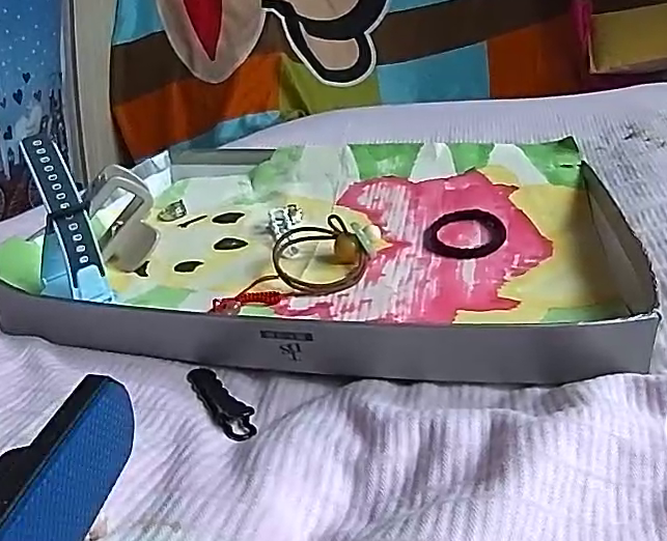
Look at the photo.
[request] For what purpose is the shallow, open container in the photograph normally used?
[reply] It is normally used to hold small items together.
[request] please estimate depth for the black hair clip near (220, 403)
Give it in millimeters.
[reply] 271
[request] Quick check: how far is pixel (374, 124) from the black hair clip near (220, 403)? Give it in millimeters.
[reply] 457
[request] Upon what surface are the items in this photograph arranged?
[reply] They are arranged on a soft, bed-like surface with a pale, ribbed fabric cover.
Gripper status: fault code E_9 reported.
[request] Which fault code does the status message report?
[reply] E_9
[request] Identify whichever of pixel (143, 55) and the tray near (443, 357) lies farther from the camera.
[reply] pixel (143, 55)
[request] depth from camera for pixel (633, 456)
Give it in millimeters.
[reply] 206
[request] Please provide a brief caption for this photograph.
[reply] Assorted small accessories on a colourful painted backdrop
